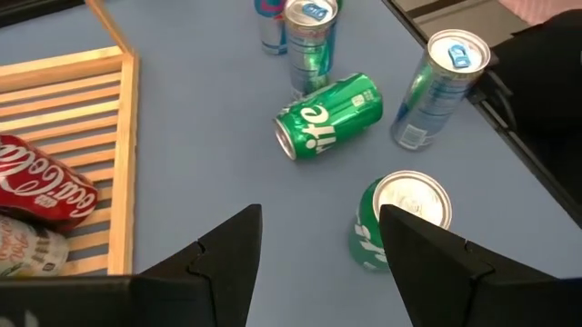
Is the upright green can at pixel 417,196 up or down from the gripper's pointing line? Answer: down
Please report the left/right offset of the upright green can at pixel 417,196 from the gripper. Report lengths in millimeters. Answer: 78 mm to the right
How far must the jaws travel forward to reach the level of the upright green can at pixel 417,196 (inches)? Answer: 3.7 in
